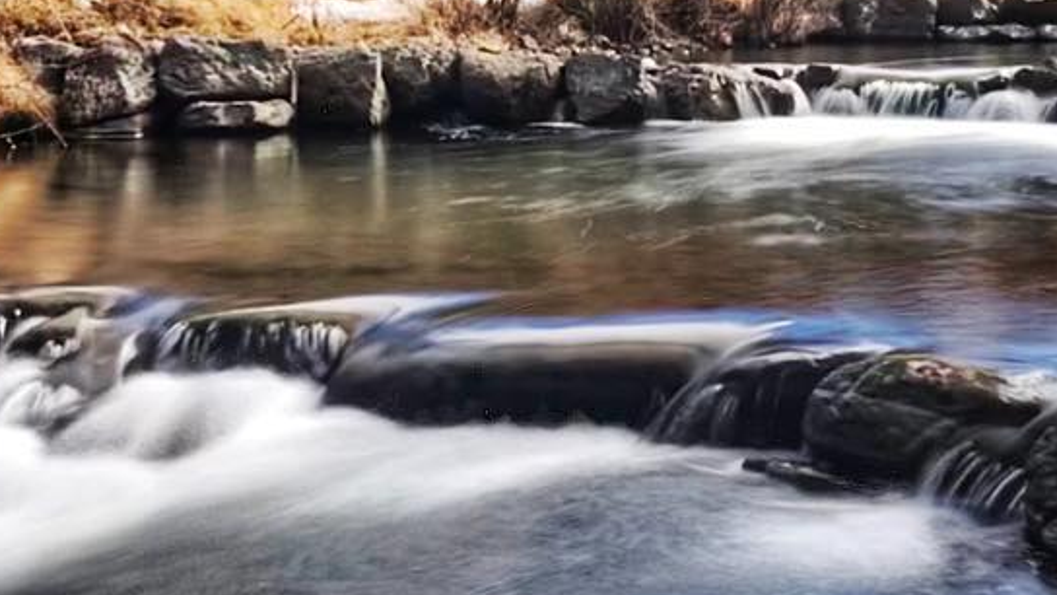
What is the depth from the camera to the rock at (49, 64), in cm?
724.2
